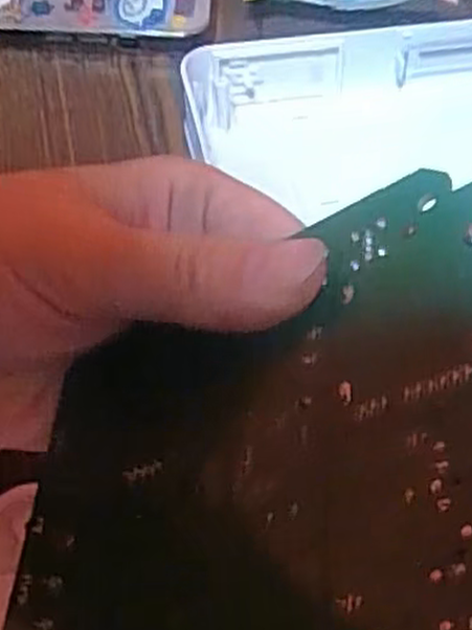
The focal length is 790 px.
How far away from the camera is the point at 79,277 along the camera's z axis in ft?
0.513

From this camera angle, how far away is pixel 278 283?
14.0 cm

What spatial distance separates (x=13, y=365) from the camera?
0.560 ft

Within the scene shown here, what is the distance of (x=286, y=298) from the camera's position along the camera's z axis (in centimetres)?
14.1

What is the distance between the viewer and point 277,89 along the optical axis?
0.326 metres

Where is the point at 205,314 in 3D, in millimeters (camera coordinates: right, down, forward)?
(-5, 1, 150)

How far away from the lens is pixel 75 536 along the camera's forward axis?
0.152 metres

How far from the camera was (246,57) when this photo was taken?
0.313 metres

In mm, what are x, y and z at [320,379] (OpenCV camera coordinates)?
(14, 11, 130)

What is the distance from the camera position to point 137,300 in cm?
15.5

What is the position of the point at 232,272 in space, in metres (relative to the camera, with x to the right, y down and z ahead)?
(0.000, -0.007, 0.143)

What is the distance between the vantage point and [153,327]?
156 mm
